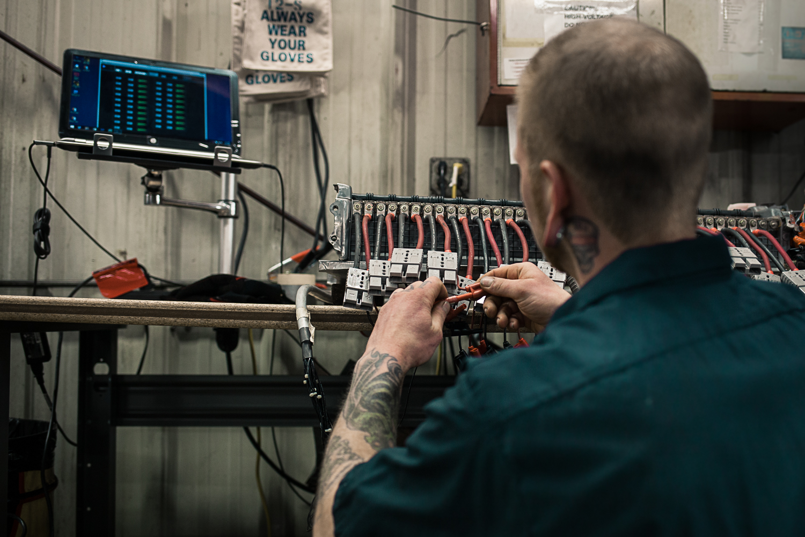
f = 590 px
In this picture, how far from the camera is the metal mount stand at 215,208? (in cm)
roughly 121.4 cm
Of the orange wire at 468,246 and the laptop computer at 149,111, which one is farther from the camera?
the laptop computer
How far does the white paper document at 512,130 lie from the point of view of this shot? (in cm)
roughly 132.0 cm
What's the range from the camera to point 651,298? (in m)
roughly 0.456 m
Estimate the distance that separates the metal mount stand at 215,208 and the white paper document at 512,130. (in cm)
roughly 66.4 cm
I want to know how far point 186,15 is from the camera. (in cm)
roughly 142.8 cm
